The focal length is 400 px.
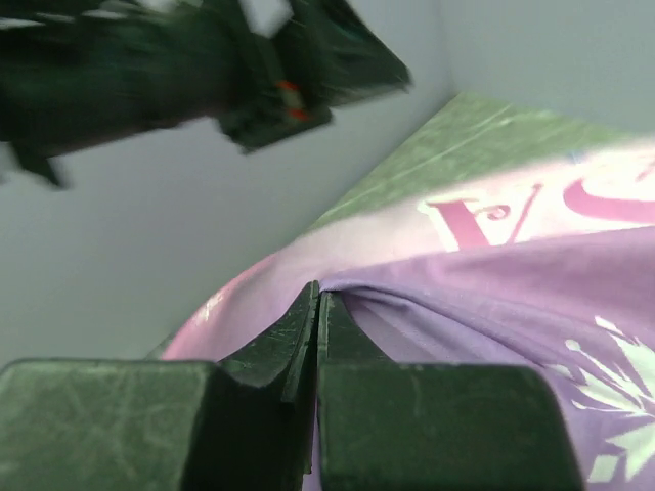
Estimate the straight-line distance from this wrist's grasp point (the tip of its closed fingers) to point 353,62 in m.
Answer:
0.138

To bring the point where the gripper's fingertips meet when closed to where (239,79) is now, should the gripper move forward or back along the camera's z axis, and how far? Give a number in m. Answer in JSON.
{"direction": "forward", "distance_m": 0.069}

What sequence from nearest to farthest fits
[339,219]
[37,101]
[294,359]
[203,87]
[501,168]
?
[294,359]
[37,101]
[203,87]
[501,168]
[339,219]

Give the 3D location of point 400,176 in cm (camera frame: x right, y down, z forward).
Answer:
(11.4, -11.8, 70.7)

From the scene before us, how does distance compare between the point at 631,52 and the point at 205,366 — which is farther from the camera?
the point at 631,52

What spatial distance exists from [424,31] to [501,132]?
0.227 m

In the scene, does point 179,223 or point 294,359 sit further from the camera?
point 179,223

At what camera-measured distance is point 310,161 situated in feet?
2.255

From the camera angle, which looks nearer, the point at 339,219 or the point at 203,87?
the point at 203,87

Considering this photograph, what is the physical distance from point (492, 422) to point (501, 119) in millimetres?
749

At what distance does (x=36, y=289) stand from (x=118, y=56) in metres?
0.491

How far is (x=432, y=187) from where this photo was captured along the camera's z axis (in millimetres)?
660

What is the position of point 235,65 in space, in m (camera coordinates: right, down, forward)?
(-0.053, -0.095, 0.214)

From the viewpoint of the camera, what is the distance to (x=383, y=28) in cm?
65.6

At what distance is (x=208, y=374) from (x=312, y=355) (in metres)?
0.057

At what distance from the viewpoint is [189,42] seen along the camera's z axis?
0.652ft

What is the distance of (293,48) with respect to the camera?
8.06 inches

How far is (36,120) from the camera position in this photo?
169mm

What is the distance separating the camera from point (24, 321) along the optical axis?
0.546m

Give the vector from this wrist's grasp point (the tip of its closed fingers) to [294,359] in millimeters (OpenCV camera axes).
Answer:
(-3, 5, -69)

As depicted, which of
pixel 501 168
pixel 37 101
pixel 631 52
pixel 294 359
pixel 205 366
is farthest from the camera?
pixel 501 168

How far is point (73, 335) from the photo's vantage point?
0.593m

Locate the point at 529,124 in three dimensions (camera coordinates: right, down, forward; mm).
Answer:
(319, -196, 656)

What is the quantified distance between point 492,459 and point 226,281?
70.2 centimetres

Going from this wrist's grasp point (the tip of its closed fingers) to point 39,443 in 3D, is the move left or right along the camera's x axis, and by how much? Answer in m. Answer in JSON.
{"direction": "left", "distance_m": 0.018}

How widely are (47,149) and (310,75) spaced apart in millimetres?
128

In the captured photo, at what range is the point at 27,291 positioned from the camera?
0.531 m
